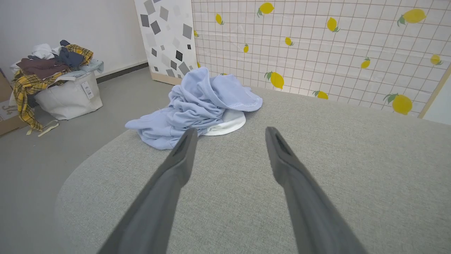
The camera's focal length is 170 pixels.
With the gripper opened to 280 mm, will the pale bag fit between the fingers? Yes.
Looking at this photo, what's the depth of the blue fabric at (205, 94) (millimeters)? About 299 mm.
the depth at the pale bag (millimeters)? About 995 mm.
